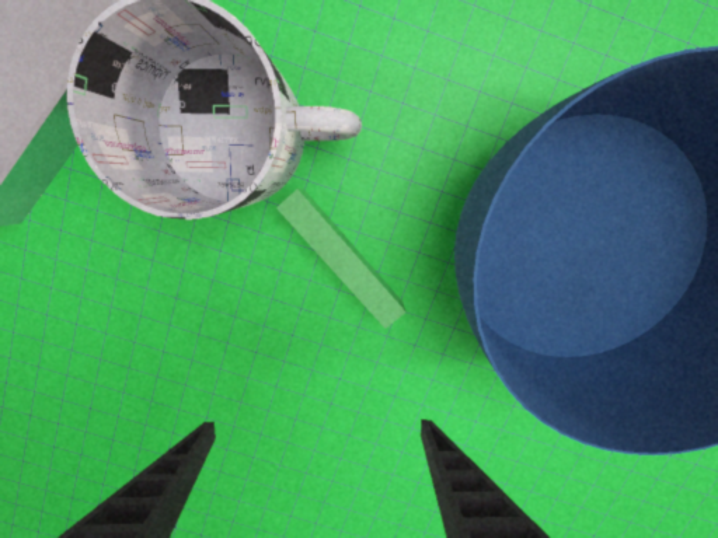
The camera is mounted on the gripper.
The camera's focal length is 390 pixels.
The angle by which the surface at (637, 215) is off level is 0°.
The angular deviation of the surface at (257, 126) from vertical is 90°.
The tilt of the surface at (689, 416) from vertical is 2°.
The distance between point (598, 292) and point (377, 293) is 12.9 centimetres.
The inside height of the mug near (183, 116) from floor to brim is 6.2 centimetres.
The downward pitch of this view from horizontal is 77°.
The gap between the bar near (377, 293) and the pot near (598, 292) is 3.1 centimetres.
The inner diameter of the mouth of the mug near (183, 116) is 7.9 centimetres.
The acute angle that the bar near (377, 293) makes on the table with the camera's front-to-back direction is 45°.
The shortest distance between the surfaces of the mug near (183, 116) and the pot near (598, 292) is 5.9 centimetres.
